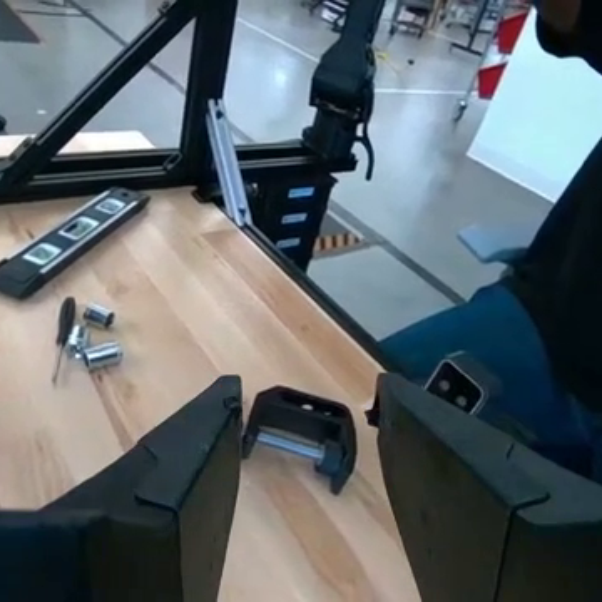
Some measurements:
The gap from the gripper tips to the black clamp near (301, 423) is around 0.28 m.
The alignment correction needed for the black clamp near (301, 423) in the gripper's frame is 0.01 m right and 0.15 m down.
